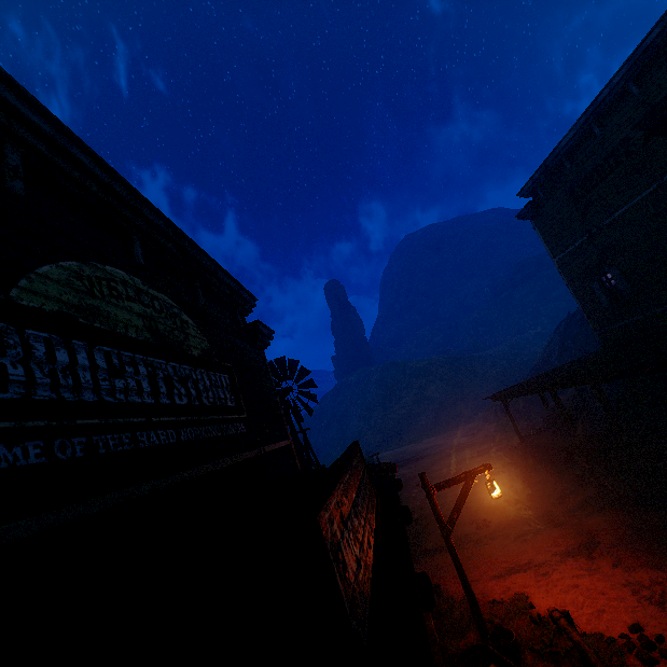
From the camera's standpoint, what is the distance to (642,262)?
43.7ft

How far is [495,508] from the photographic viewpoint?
44.5ft

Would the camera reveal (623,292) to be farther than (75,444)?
Yes

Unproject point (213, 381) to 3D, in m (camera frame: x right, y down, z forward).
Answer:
(-2.03, 0.83, 5.85)

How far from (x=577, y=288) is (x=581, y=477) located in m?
8.66

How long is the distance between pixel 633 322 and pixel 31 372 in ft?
62.3

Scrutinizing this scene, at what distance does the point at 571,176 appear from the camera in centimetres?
1505

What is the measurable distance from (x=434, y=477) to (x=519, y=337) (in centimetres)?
5243

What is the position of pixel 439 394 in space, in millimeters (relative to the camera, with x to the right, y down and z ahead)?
(15154, 8846, 49382)

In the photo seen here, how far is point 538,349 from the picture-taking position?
56022 mm

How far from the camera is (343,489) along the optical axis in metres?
2.67

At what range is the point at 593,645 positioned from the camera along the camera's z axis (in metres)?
5.88

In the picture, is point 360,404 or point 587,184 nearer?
point 587,184

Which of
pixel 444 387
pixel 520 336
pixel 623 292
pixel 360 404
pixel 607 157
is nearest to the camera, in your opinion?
pixel 607 157

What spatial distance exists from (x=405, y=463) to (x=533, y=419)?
11575 mm

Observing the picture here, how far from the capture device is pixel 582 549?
29.3ft

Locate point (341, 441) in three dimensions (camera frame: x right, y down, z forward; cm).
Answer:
(137, 1939, 6171)

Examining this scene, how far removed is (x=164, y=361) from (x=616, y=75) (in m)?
16.8

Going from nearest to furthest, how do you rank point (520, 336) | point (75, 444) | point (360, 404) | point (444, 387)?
1. point (75, 444)
2. point (444, 387)
3. point (360, 404)
4. point (520, 336)

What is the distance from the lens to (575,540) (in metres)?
9.42

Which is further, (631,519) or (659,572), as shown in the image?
(631,519)

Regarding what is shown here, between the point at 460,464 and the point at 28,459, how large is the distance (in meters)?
24.2

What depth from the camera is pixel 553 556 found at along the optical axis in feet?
29.7
